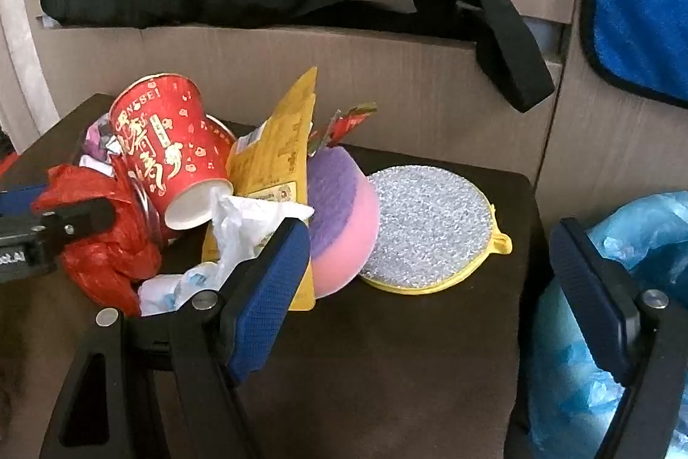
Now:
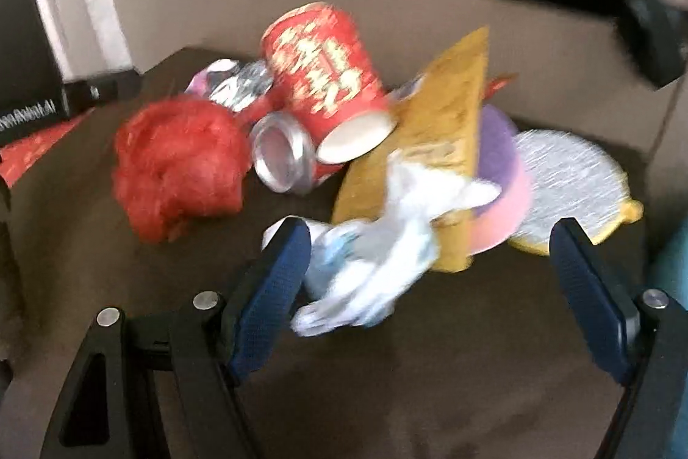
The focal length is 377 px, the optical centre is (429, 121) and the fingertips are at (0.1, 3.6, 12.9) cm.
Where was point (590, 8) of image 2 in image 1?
[449, 35]
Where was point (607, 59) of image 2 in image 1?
[472, 85]
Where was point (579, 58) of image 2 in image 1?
[442, 88]
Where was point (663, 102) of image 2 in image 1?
[541, 123]
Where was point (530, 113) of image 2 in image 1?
[399, 148]
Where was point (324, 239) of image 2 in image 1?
[179, 285]
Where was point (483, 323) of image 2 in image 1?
[343, 365]
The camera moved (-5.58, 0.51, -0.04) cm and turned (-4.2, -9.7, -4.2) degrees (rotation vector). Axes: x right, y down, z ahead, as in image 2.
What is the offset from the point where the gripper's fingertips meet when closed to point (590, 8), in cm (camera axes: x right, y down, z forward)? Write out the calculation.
Same point in image 1: (449, 35)
Lens distortion: too large to triangulate
Depth ~ 24.8 cm
Right of the camera ~ 11.7 cm
Down from the camera ~ -8.2 cm
Offset = (right, down, depth) - fingertips = (11.7, -8.2, 24.8) - (0.1, 3.6, 12.9) = (11.6, -11.8, 11.9) cm
Between the fingers? no
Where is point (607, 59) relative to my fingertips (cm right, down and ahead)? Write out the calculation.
Same point in image 1: (472, 85)
Lens distortion: too large to triangulate
Depth ~ 25.8 cm
Right of the camera ~ 13.4 cm
Down from the camera ~ -4.6 cm
Offset = (right, down, depth) - fingertips = (13.4, -4.6, 25.8) - (0.1, 3.6, 12.9) = (13.3, -8.2, 12.9) cm
Between the fingers? no
